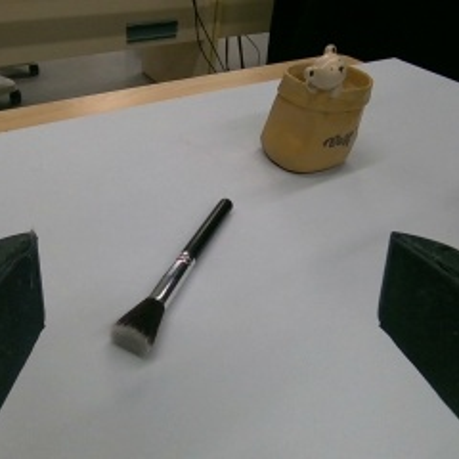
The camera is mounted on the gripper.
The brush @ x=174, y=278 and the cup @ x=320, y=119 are 19.0 centimeters apart.
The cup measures 7.4 centimeters across.
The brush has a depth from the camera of 25.7 centimeters.
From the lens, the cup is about 34.0 centimeters away.
